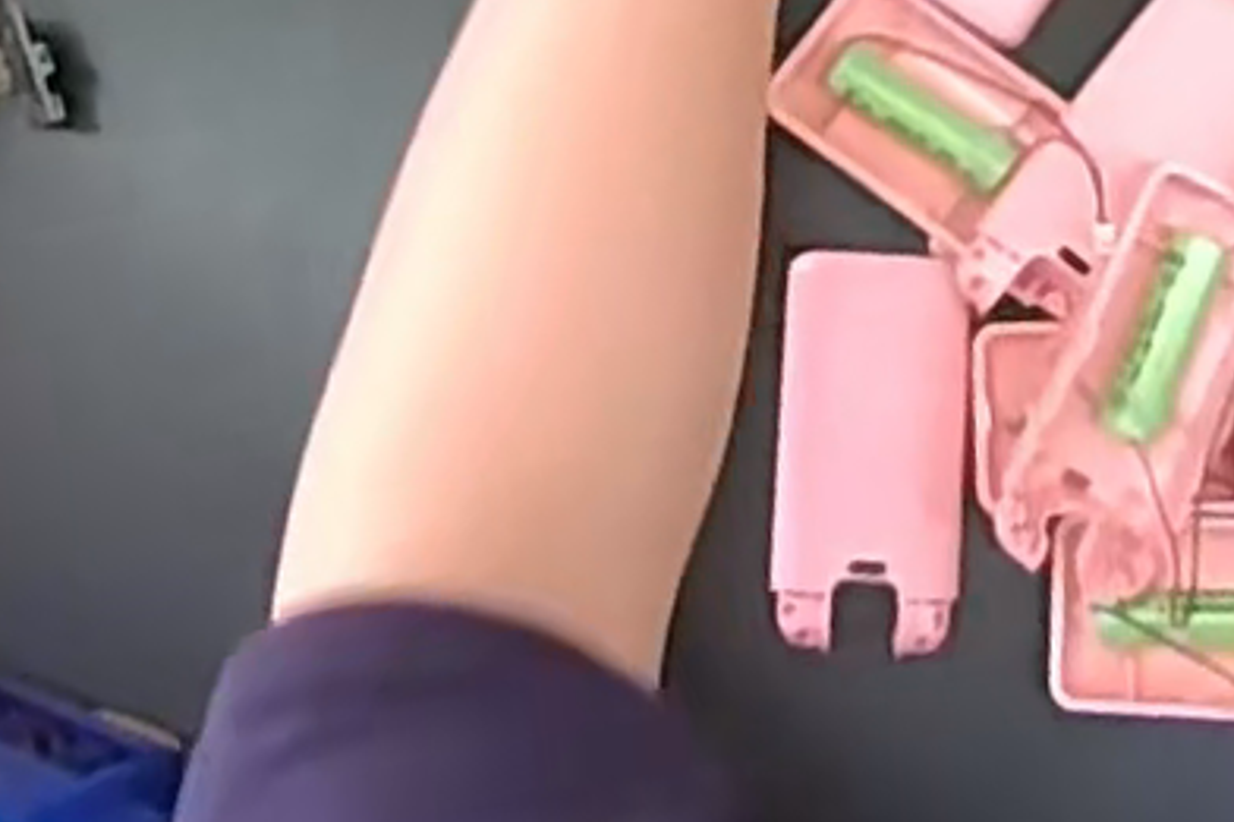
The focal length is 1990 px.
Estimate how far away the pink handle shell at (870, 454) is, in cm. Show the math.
Endpoints: (848, 252), (825, 650)
Physical size ≈ 9.6 cm
Size in the image = √((848 − 825)² + (650 − 252)²) = 399 px
Depth = focal length × physical size / size in the image = 1990 × 9.6 / 399 = 47.9 cm
